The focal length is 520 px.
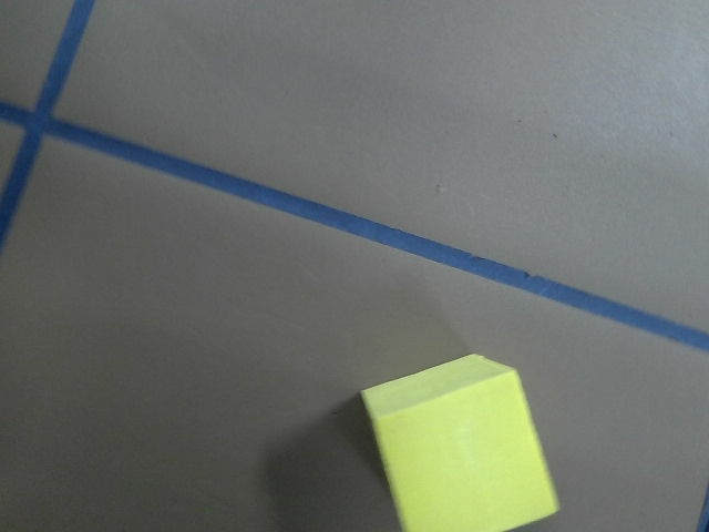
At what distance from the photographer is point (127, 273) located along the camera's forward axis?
0.853ft

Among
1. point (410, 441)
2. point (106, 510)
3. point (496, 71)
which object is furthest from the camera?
point (496, 71)

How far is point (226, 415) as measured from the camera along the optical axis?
0.26 meters

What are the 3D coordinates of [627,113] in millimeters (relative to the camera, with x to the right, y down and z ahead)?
(151, -86, 285)

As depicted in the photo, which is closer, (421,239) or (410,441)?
(410,441)

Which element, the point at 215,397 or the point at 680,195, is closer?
the point at 215,397

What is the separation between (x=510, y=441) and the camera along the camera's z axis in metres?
0.21

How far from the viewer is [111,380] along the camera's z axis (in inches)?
10.11

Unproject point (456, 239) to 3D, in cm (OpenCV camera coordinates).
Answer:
(5.4, -1.5, 27.4)

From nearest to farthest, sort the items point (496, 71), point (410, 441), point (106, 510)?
point (410, 441) → point (106, 510) → point (496, 71)

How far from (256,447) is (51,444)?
0.10 meters

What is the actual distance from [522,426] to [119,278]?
20.2 cm

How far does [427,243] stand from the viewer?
10.75 inches

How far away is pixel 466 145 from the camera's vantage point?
0.28 m

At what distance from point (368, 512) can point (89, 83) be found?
0.859 ft

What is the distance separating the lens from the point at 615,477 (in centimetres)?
27.5

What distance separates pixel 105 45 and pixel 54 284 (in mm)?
125

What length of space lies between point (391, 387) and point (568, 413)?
0.10 m

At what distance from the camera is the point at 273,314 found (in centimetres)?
26.5

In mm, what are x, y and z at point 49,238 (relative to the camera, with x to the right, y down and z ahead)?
(-153, -15, 258)

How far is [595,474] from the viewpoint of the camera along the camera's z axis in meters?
0.27

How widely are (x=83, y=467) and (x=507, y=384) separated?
0.21 meters

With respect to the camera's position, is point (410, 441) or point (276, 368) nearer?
point (410, 441)
